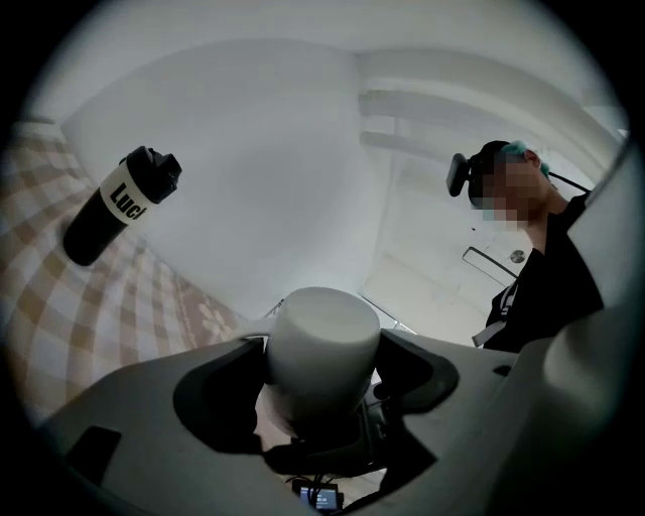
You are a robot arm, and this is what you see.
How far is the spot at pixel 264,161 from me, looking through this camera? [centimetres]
46.7 cm
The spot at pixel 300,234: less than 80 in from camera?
Yes
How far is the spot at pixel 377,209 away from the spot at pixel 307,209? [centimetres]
96.8 cm
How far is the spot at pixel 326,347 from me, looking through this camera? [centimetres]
7.4 cm
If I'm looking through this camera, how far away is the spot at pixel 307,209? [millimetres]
752 mm
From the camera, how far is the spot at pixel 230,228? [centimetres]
49.7 cm
